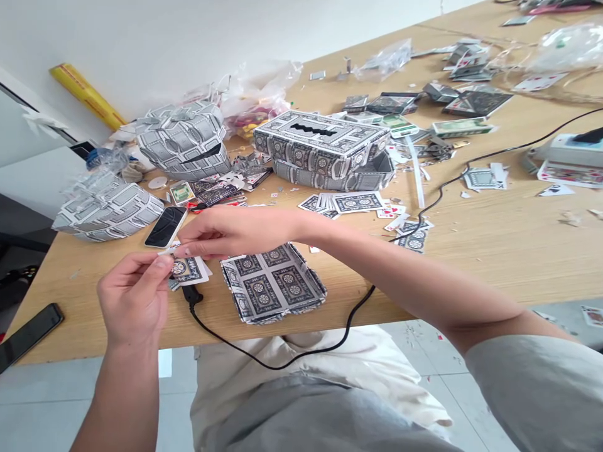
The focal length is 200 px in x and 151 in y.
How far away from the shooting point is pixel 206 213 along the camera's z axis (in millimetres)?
174

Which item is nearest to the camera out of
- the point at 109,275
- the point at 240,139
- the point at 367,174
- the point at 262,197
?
the point at 109,275

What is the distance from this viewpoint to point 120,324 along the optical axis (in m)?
0.156

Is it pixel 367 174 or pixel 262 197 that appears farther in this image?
pixel 262 197

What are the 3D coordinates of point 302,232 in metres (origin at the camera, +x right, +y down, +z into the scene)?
(-0.001, 0.008, 0.191)

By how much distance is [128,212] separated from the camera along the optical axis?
364 mm

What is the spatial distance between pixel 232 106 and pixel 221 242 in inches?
26.72

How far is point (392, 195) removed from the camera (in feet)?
1.508

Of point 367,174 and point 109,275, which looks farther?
point 367,174

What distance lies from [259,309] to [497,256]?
0.378 meters

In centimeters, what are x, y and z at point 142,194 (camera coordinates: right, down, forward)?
(-36.3, -9.8, 37.6)

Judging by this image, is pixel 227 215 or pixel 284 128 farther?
pixel 284 128

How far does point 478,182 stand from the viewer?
0.467 m

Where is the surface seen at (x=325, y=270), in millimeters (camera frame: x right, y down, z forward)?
(38, 105, 381)

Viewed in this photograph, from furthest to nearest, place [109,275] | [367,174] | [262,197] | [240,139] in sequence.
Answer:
[240,139], [262,197], [367,174], [109,275]

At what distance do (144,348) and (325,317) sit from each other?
252 mm

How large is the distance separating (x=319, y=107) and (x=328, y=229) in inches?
27.43

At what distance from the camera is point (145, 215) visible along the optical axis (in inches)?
16.02

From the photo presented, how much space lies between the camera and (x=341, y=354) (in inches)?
15.34

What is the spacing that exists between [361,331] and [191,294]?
35.1cm

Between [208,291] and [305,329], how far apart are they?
0.599 feet

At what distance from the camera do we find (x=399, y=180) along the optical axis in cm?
48.1

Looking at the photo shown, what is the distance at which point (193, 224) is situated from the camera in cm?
17.5
